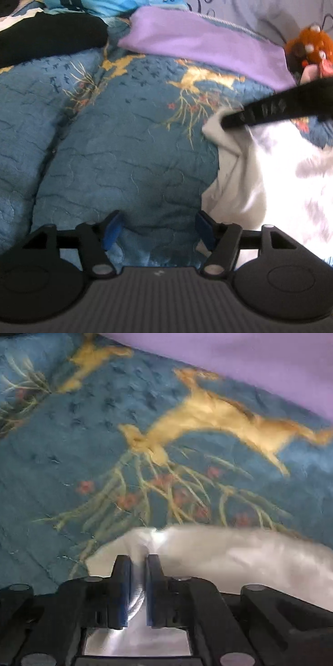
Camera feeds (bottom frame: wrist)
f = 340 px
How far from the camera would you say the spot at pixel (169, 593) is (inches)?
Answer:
about 3.8 in
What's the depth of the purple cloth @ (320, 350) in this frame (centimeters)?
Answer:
about 24.6 cm
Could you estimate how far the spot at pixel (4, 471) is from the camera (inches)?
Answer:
about 10.0 in
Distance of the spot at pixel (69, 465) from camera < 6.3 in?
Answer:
no
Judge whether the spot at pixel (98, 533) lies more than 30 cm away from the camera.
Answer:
no
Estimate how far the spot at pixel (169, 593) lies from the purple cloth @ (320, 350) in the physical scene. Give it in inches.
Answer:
about 9.9 in
